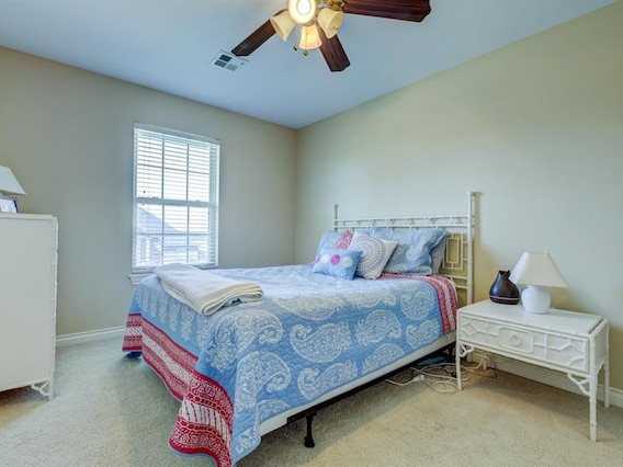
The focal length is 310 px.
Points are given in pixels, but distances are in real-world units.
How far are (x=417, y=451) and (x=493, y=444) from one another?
42 centimetres

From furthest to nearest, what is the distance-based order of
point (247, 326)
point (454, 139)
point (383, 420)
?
point (454, 139)
point (383, 420)
point (247, 326)

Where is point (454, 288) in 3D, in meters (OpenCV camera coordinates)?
(1.18, 0.46, 2.62)

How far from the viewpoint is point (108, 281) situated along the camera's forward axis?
2.99 meters

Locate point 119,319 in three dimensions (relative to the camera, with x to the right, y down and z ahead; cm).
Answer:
(-197, 88, 305)

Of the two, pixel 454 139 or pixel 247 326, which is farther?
pixel 454 139

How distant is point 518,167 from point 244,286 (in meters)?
2.33

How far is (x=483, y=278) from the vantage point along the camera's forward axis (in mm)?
2687

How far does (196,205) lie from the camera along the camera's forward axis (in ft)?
11.9

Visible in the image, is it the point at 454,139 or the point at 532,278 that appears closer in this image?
the point at 532,278

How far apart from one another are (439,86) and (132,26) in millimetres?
2640

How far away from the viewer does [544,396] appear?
2.17 m

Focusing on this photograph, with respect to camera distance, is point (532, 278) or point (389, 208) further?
point (389, 208)

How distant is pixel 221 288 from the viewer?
1.48 m

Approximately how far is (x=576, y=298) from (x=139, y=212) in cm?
388

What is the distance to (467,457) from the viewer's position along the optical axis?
1519 mm

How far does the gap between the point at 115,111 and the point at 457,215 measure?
11.4ft

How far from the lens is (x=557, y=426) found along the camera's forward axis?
181cm

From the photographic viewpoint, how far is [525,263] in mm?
2058

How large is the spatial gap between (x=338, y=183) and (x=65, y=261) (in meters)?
3.01

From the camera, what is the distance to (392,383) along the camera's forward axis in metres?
2.28

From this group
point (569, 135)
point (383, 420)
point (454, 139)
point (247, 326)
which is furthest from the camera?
point (454, 139)

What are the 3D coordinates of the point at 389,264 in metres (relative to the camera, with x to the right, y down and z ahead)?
(0.68, 0.28, 2.74)
